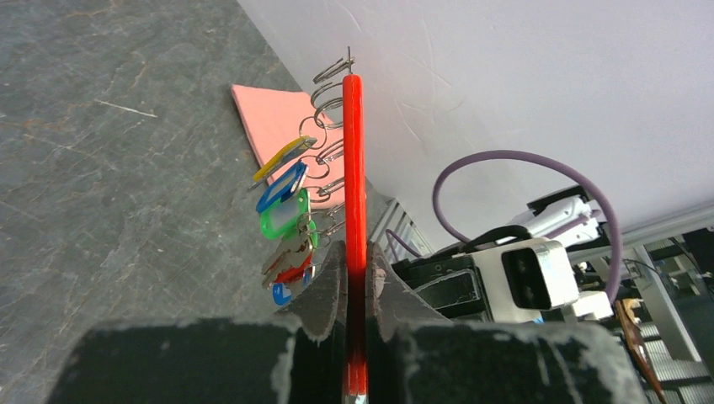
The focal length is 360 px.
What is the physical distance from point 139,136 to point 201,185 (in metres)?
0.094

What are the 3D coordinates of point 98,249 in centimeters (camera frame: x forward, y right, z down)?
(36.9, -27.0, 4.7)

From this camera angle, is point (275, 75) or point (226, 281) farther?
point (275, 75)

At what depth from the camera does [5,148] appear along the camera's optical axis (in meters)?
0.345

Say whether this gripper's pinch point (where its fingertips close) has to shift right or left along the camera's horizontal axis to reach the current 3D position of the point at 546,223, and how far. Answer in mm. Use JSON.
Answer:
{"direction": "right", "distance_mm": 237}

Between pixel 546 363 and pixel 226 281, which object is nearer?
pixel 546 363

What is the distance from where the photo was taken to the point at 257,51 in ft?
2.316

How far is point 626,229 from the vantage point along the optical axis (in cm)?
74.1

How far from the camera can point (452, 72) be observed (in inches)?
27.47

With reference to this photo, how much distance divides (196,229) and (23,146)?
185 millimetres

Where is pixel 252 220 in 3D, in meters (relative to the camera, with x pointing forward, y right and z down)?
(0.533, -0.162, 0.026)

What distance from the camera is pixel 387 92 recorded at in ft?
2.480

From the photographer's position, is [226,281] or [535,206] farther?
[535,206]

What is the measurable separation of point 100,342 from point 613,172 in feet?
2.741

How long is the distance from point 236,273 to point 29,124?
26.8cm

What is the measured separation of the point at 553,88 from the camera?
655 mm

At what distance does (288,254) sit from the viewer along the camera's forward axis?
0.216m

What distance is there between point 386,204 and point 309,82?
32.3 centimetres

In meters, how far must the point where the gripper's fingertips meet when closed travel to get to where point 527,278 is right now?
0.150

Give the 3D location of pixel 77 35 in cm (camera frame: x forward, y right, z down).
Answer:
(44.4, -35.2, -20.7)

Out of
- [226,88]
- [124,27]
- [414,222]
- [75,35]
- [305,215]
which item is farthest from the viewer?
[414,222]

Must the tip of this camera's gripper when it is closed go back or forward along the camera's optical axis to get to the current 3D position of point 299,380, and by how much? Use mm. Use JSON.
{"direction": "back", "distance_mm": 111}

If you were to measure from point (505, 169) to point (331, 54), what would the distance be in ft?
1.430

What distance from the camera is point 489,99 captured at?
700 millimetres

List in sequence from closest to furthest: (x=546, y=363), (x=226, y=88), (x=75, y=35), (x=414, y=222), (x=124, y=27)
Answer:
(x=546, y=363) → (x=75, y=35) → (x=124, y=27) → (x=226, y=88) → (x=414, y=222)

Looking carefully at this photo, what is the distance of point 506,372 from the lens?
30 millimetres

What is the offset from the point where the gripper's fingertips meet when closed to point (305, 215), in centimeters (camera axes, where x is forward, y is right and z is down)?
(5.8, -3.1, -1.1)
